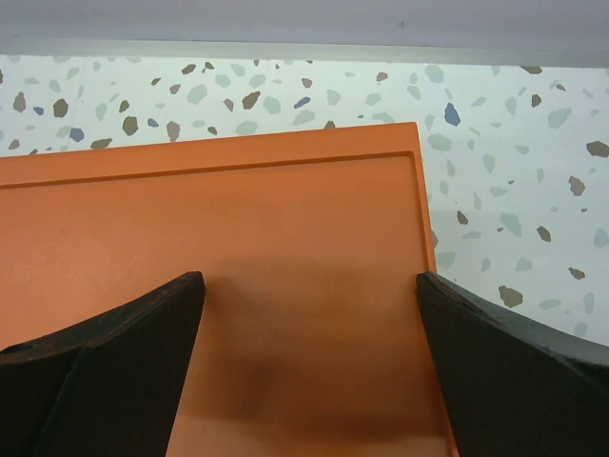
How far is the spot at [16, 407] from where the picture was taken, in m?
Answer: That's 0.061 metres.
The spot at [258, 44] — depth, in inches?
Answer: 13.6 inches from the camera.
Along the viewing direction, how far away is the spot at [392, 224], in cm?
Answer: It's roughly 15.1 centimetres from the lens.
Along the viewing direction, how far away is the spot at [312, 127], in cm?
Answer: Roughly 32.6 centimetres from the viewpoint.
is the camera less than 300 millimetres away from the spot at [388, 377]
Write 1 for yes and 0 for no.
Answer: 1
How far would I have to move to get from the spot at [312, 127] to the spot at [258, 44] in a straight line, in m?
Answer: Around 0.100 metres, point to point.
